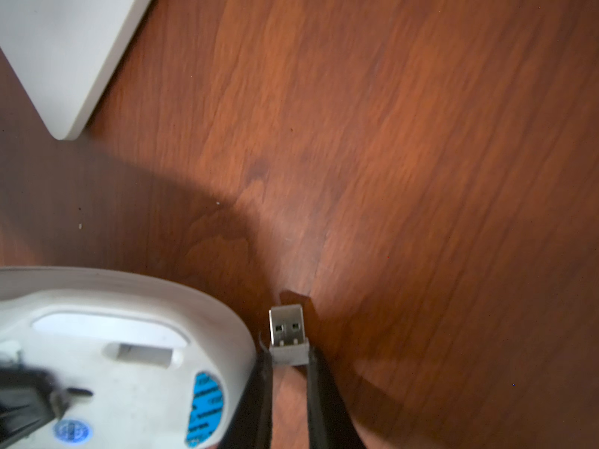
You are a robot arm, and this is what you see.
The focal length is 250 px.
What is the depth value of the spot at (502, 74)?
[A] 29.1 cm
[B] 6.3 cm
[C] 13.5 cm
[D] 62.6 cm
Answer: [B]
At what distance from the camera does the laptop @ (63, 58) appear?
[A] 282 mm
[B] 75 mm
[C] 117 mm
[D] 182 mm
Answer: [C]
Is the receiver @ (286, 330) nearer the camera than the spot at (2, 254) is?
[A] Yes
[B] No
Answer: [A]
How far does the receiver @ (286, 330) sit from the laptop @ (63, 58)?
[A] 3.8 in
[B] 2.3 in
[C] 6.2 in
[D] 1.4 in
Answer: [C]
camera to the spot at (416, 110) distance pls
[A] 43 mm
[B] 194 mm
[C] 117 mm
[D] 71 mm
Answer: [D]
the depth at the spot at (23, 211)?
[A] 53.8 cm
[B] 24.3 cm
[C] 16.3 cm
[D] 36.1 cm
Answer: [C]
